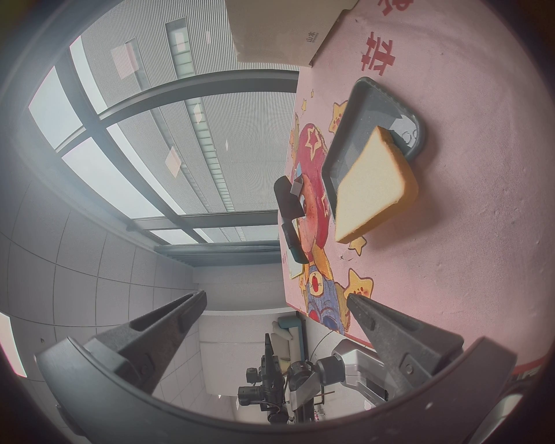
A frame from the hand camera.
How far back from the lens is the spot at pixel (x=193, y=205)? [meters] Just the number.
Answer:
1.59
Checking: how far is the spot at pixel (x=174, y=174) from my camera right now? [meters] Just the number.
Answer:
1.10
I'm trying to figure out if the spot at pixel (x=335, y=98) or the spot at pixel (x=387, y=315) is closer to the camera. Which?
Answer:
spot at pixel (x=387, y=315)
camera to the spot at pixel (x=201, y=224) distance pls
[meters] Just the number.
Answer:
1.78
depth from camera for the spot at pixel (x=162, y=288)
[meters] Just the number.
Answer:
2.30
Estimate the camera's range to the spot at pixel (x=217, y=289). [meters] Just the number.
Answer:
3.49
